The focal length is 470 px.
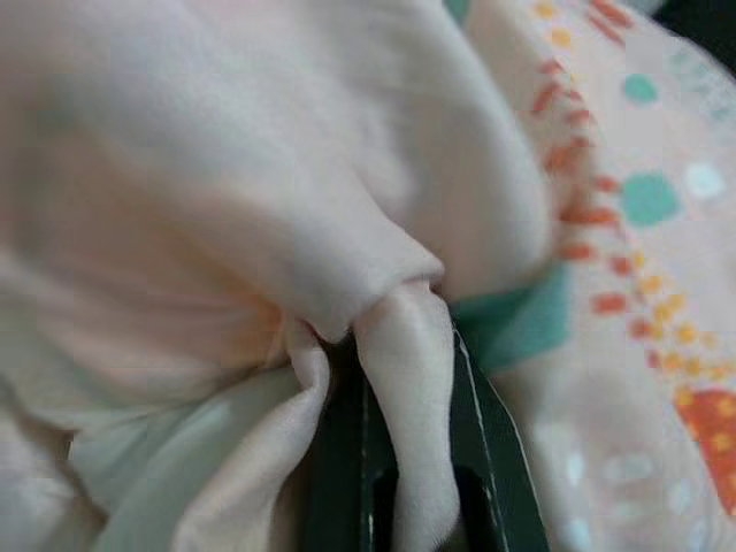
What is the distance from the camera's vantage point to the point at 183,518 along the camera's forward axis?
0.215 feet

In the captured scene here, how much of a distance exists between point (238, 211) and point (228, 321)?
2.9 cm

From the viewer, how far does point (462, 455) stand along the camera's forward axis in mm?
66

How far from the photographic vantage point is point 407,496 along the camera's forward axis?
65 mm

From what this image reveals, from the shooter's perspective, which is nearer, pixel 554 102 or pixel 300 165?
pixel 300 165

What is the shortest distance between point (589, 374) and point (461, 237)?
33mm

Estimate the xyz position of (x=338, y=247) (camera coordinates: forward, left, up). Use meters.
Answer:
(0.072, 0.005, 0.004)

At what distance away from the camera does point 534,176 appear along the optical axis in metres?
0.085

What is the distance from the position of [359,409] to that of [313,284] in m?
0.021

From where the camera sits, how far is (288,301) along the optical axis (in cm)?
7.7

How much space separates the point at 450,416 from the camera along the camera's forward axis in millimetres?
70

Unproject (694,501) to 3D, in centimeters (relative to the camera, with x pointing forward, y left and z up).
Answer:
(8.5, -5.9, -4.1)

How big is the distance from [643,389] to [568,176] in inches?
1.68

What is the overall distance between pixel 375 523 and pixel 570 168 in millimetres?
74

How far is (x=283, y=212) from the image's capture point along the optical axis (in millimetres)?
69

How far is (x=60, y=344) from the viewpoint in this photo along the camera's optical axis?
98 millimetres

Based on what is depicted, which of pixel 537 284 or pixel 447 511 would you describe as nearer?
pixel 447 511

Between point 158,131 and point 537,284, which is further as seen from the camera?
point 537,284

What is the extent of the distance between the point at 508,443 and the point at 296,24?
81 mm

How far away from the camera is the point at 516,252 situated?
8.4 cm

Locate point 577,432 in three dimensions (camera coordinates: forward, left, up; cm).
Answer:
(8.0, -3.6, -2.7)
